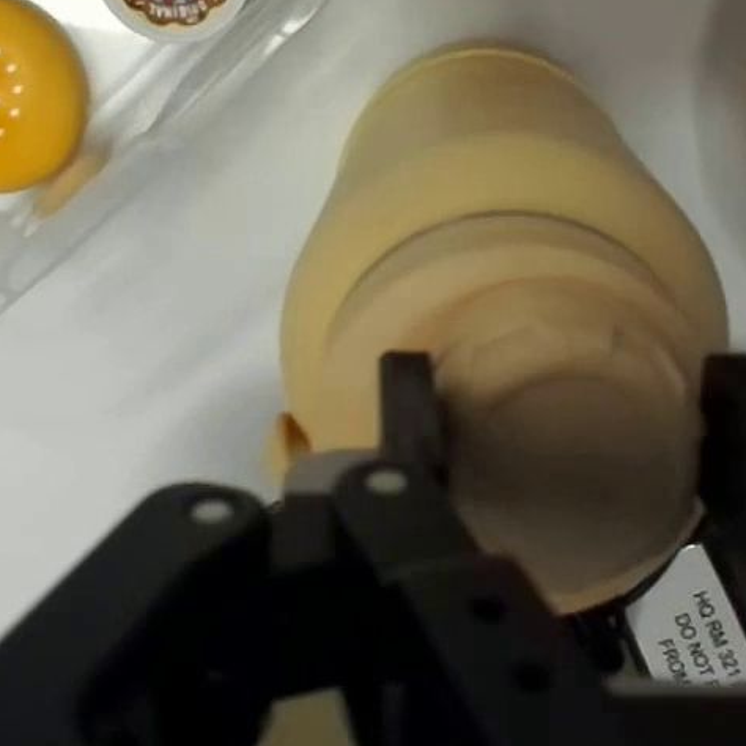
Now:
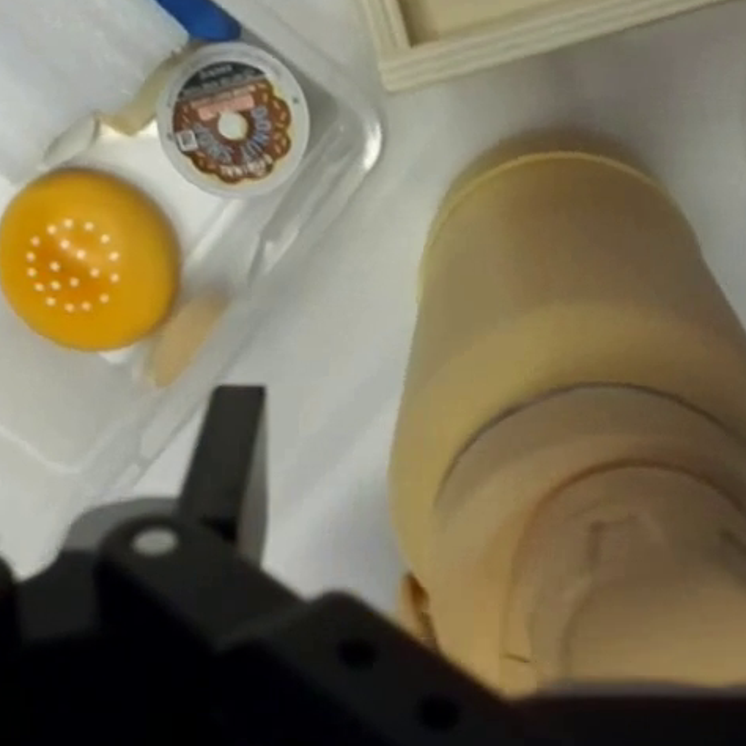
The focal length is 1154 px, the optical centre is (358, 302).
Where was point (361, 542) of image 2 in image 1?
[232, 431]
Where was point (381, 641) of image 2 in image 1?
on the gripper
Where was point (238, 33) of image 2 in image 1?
out of view
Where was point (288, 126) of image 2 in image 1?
out of view
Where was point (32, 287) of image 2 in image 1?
out of view
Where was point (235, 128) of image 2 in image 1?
out of view
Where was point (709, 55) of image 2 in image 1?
out of view
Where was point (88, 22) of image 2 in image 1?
out of view
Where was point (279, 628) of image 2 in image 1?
on the gripper
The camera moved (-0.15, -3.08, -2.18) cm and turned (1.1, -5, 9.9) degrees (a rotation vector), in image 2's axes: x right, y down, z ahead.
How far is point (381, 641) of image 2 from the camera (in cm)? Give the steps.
In image 1: it moves with the camera, so can't triangulate
Depth by eye ≈ 9.3 cm
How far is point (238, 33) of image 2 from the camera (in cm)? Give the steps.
In image 1: out of view, so can't triangulate
Depth by eye ≈ 39.2 cm
